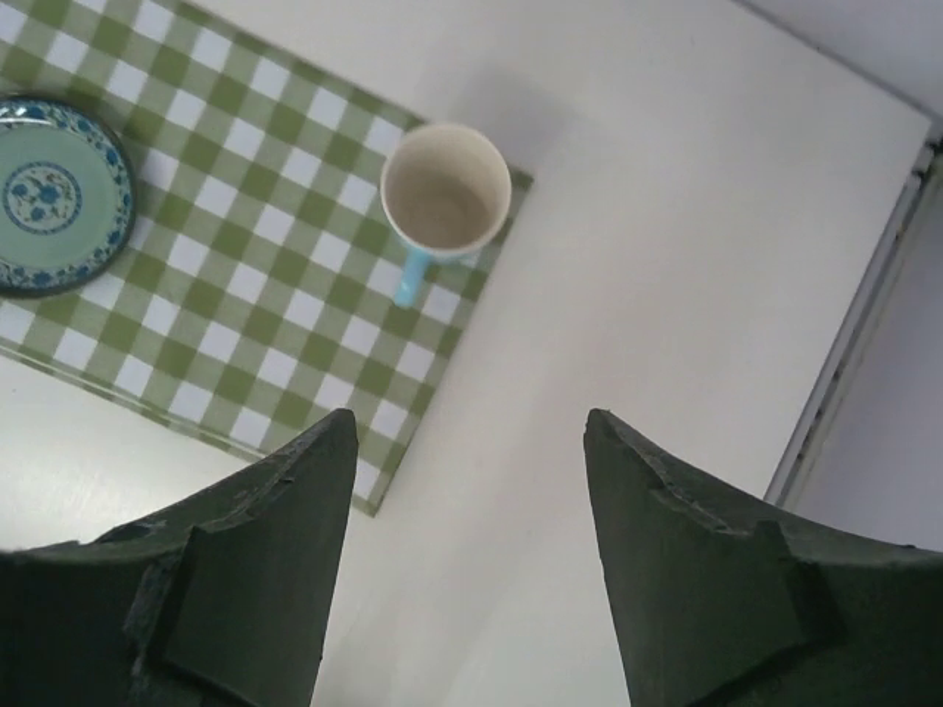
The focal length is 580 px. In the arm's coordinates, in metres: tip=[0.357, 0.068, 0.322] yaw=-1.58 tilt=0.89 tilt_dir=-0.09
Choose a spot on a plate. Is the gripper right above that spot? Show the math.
Plate: at (67, 177)
Where the gripper would land: (433, 373)
Offset right in the image ~ -0.273 m
Offset up in the image ~ 0.147 m
Image right, in the arm's axes = (cos(yaw), sin(yaw)) = (cos(-1.58), sin(-1.58)) = (-0.009, -1.000)
Image up, in the arm's axes = (-sin(yaw), cos(yaw)) = (1.000, -0.009)
Move = offset right * image right + offset up * image up = -0.273 * (-0.009, -1.000) + 0.147 * (1.000, -0.009) = (0.149, 0.272) m
Target = tip + move = (0.357, 0.068) + (0.149, 0.272) = (0.506, 0.340) m
Length of the move = sqrt(0.149**2 + 0.272**2) = 0.310 m
Lined up (within 0.02 m)? 0.310 >= 0.02, so no
